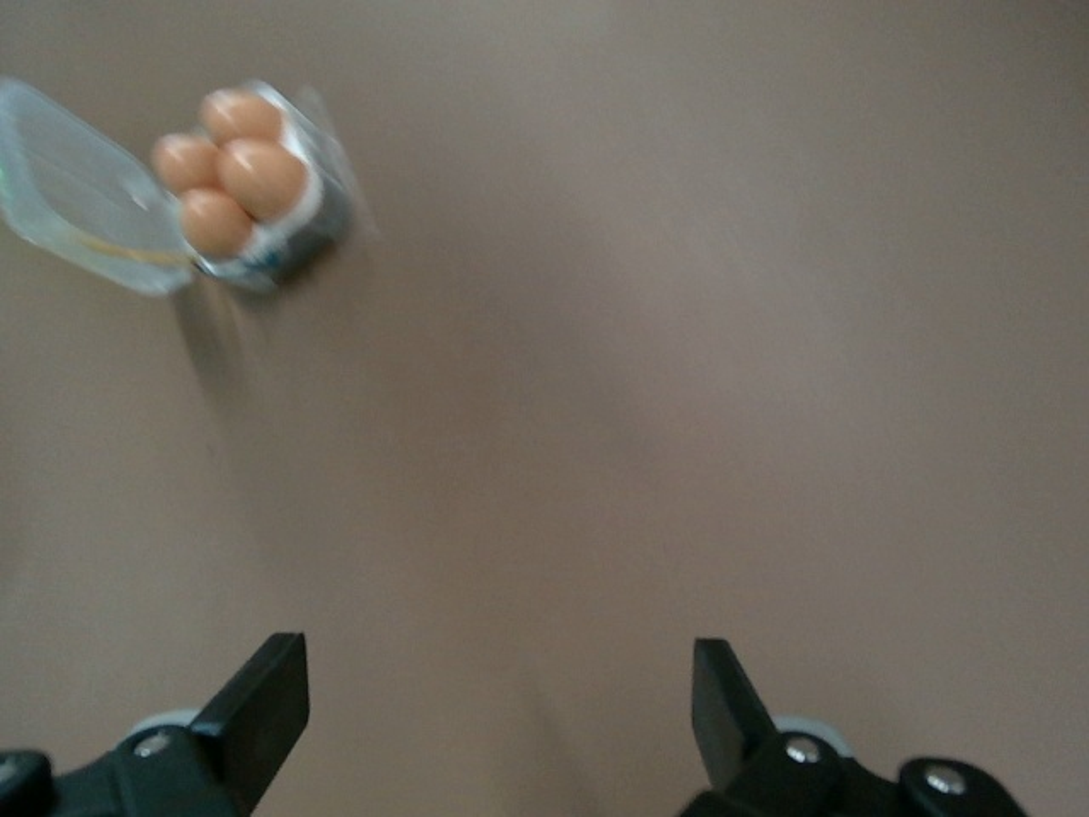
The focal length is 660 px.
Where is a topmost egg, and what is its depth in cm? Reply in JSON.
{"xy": [232, 114], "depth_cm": 38.7}
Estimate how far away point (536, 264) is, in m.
0.360
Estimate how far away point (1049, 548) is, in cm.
25.8
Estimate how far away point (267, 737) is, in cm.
12.8
